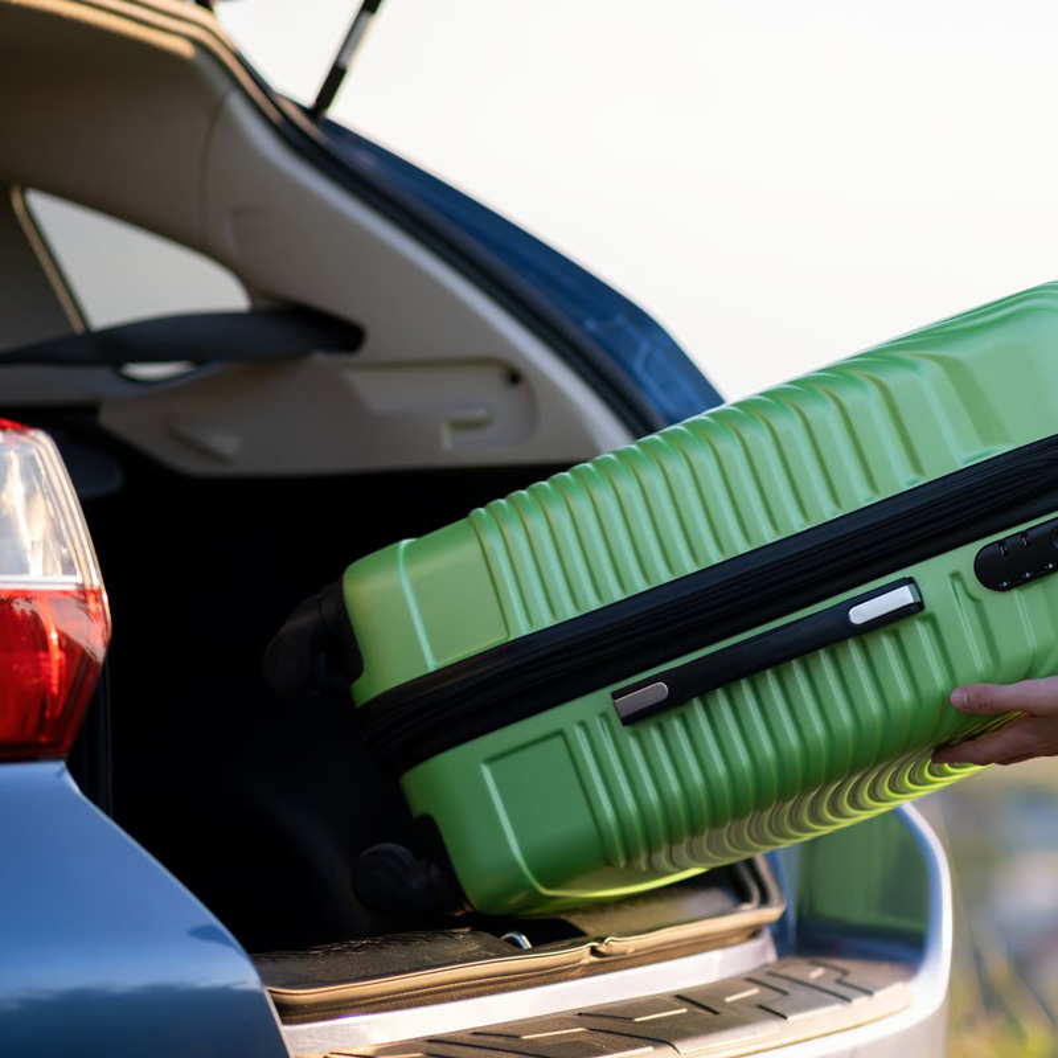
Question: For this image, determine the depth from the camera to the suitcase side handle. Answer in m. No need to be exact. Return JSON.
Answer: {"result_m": 1.6}

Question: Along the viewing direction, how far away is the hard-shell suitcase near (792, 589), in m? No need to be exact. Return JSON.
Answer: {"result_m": 1.6}

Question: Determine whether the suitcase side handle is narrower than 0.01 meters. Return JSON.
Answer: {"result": false}

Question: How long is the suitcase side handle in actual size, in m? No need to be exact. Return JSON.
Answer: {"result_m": 0.2}

